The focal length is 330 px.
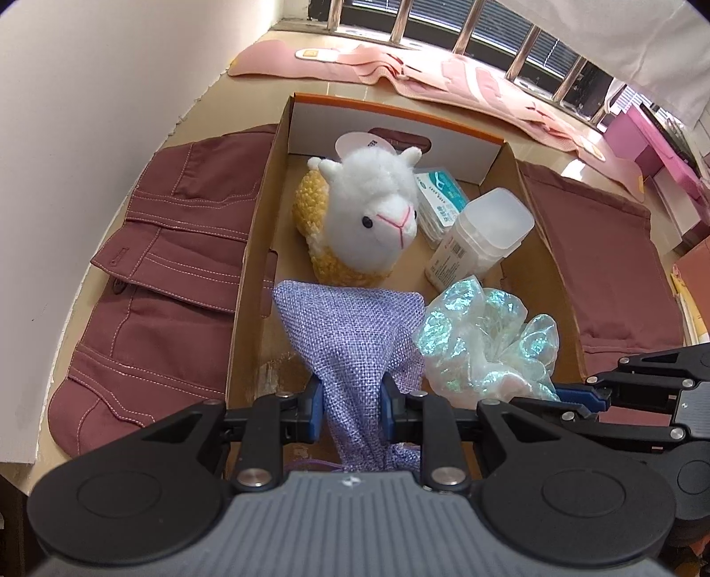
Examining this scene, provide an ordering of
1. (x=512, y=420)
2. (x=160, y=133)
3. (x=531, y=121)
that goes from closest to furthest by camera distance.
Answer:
(x=512, y=420) < (x=160, y=133) < (x=531, y=121)

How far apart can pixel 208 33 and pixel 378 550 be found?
1.641ft

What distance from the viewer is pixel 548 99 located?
548 millimetres

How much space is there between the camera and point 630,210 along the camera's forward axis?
40.4 centimetres

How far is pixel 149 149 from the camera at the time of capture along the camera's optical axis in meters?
0.283

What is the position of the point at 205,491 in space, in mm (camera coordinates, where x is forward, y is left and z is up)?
(52, 28, -37)

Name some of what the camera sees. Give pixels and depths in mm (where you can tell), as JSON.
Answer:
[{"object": "teal-printed packet", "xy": [439, 198], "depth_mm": 284}, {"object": "purple woven drawstring pouch", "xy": [349, 338], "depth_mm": 140}, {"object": "white wall", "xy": [88, 88]}, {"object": "open cardboard box", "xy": [390, 117], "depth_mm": 277}]

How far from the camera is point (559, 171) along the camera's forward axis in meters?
0.415

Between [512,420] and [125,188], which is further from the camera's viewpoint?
[125,188]

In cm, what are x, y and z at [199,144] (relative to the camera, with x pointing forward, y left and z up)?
(28.2, 15.2, 15.4)

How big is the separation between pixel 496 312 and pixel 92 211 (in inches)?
12.84

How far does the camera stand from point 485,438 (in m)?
0.082

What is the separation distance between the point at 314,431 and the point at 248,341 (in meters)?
0.103

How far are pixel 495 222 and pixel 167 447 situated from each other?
0.222 metres

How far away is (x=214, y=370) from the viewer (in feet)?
0.673

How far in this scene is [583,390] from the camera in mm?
144

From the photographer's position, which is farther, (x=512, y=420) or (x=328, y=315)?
(x=328, y=315)

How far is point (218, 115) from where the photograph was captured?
1.120 feet
